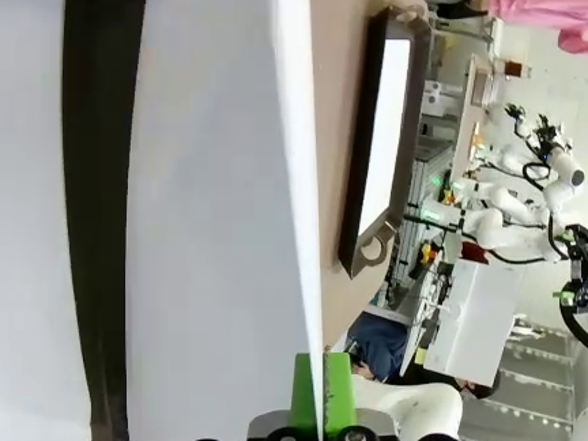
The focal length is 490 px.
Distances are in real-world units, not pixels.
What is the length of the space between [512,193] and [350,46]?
2885 mm

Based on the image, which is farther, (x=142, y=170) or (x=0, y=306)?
(x=142, y=170)

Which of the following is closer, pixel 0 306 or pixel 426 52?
pixel 0 306

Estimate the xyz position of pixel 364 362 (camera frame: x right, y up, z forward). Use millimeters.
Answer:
(397, -806, 2695)

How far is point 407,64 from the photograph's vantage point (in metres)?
0.794

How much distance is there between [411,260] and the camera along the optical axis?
2406 mm

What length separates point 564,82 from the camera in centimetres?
477.8

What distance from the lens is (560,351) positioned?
17.397ft

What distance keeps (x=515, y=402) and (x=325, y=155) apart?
15.933 feet

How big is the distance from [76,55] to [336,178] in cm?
43.3

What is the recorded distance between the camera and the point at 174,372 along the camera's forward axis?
0.283 metres

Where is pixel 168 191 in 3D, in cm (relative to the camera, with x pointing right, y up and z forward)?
(-6.7, 1.6, 25.6)

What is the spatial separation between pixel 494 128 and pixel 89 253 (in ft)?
16.493

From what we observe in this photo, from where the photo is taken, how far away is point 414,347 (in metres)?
2.542

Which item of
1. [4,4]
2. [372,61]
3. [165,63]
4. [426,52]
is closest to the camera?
[4,4]

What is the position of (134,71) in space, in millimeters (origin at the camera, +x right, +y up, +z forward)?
(-84, 79, 243)

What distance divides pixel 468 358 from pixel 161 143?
2391 millimetres

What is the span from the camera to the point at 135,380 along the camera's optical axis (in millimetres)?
299

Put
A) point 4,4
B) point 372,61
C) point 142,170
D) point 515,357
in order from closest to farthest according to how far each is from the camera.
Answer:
1. point 4,4
2. point 142,170
3. point 372,61
4. point 515,357

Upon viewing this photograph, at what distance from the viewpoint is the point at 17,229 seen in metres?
0.215

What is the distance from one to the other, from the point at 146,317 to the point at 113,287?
0.027 m

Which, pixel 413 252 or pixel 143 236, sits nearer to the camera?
pixel 143 236

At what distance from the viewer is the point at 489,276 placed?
2.416 metres
